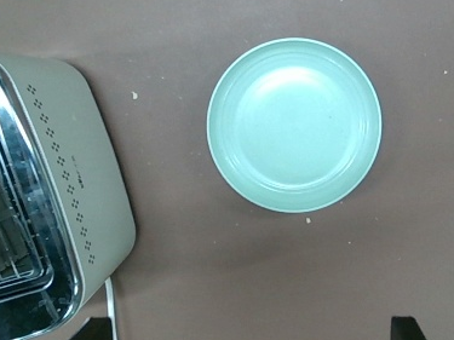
If the two vertical halves of the frame changed places, would the toaster be found to the right of the centre line? Answer in JSON.
Answer: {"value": "yes"}
Imagine wiping the image blank with a sideways stroke beginning at the left border. Does the toaster vanish ahead of the centre point? Answer in JSON.
Answer: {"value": "yes"}
